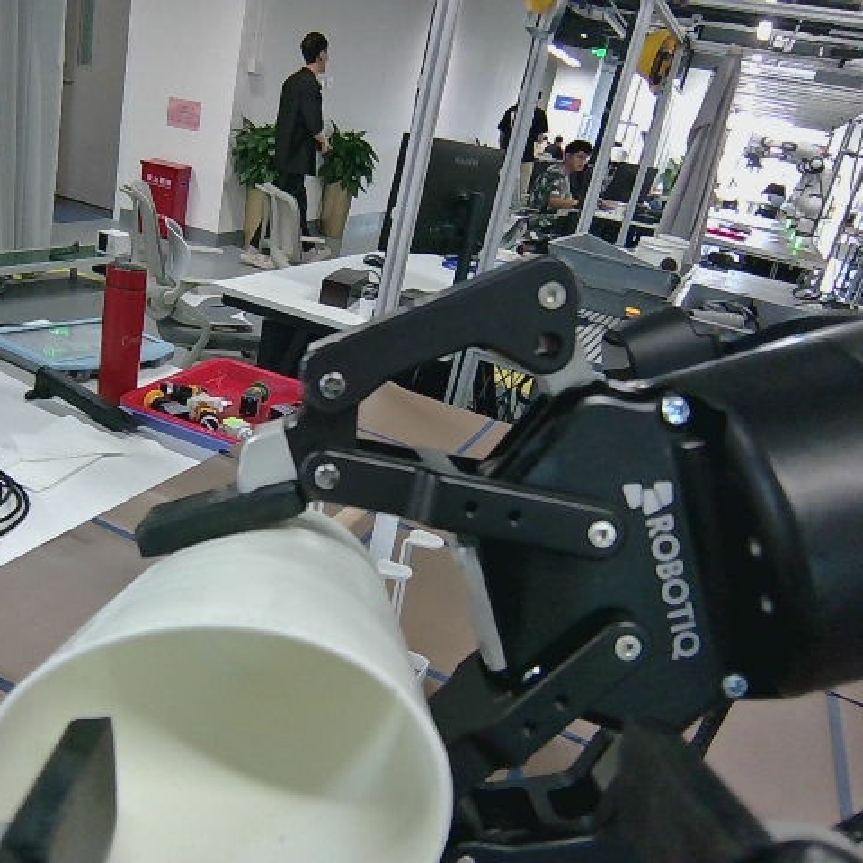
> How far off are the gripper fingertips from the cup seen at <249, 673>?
around 27 millimeters
